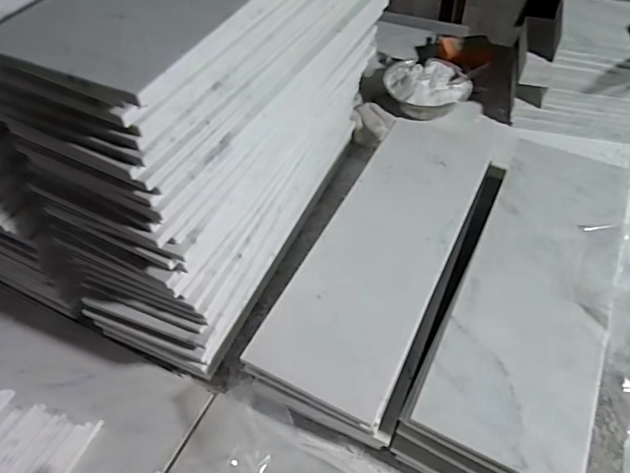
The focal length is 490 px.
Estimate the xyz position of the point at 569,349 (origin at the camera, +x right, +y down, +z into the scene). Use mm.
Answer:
(263, 117, 503)

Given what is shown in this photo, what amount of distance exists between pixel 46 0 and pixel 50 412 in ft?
1.244

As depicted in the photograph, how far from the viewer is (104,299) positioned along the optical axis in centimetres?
53.2

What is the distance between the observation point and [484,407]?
46.6cm

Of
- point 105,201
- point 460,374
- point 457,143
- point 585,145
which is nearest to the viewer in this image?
point 105,201

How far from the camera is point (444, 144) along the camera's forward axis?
0.723 m

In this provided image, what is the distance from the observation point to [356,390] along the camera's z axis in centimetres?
49.7

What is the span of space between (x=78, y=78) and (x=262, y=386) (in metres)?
0.353

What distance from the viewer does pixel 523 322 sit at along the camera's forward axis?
1.719ft

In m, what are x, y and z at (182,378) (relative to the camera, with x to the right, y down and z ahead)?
(-0.157, 0.168, 0.575)

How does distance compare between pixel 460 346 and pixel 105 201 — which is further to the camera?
pixel 460 346

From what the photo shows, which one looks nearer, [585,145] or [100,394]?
[100,394]

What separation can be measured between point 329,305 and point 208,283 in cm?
14.6

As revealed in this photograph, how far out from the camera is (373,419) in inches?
18.80

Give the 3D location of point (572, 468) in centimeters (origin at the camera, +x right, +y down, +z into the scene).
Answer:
(22.6, 20.4, 42.8)

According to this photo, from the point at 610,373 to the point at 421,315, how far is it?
0.208 m

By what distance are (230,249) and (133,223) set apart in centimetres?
12.5

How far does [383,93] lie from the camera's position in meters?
0.902

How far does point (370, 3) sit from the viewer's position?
2.013 feet

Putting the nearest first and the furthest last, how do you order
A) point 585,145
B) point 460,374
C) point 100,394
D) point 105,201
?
1. point 105,201
2. point 460,374
3. point 100,394
4. point 585,145

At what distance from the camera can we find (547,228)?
0.609m

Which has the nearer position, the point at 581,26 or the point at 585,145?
the point at 581,26

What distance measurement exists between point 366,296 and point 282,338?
11.0 centimetres
